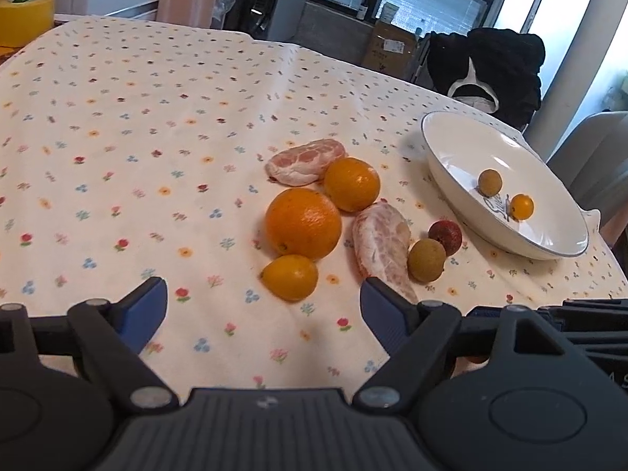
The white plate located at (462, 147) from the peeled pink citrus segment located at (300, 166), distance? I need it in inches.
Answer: About 8.4 in apart.
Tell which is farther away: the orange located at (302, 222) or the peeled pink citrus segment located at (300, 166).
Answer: I'd go with the peeled pink citrus segment.
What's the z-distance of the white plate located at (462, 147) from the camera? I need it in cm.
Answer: The depth is 37.5 cm.
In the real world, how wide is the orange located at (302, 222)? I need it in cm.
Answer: Something like 4.3 cm.
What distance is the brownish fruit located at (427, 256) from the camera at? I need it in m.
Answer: 0.229 m.
